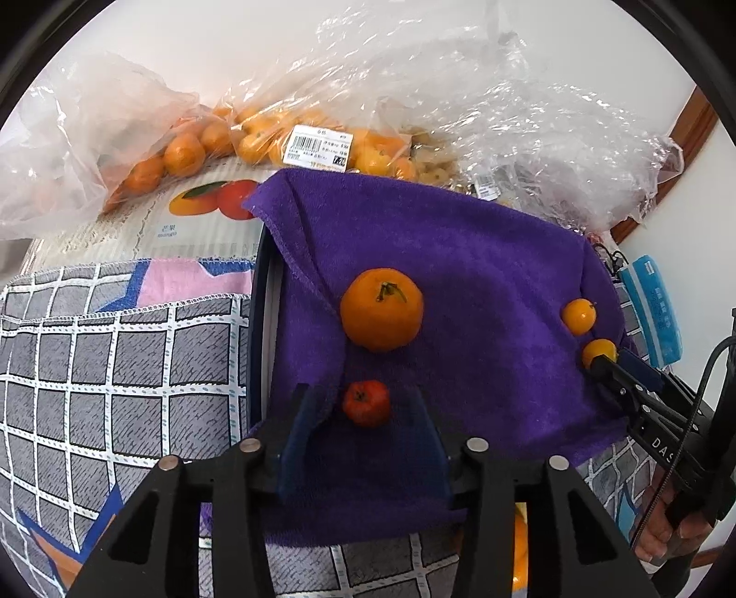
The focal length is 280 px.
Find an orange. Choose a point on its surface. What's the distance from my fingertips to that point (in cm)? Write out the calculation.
Where the fingertips would meet: at (362, 393), depth ≈ 13.1 cm
Orange: at (382, 306), depth ≈ 13.0 cm
Ahead = object depth - fingertip depth = 13.0 - 13.1 = -0.1 cm
Right of the fingertips ≈ 0.9 cm
Down from the fingertips ≈ -4.1 cm
Total distance = √(ahead² + right² + down²) = √((-0.1)² + 0.9² + (-4.1)²) = 4.2 cm
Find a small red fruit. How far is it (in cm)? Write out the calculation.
Location: (366, 403)
Opposite edges: (342, 407), (389, 401)
Apparent span = √((389 - 342)² + (407 - 401)²) = 47 px
Actual span ≈ 2.2 cm
Depth = focal length × actual span / apparent span = 280 × 2.2 / 47 = 13.1 cm
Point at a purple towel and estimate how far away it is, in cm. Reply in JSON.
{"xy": [494, 358], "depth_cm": 17.4}
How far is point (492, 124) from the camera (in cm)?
19.4
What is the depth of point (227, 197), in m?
0.19
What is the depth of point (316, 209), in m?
0.18
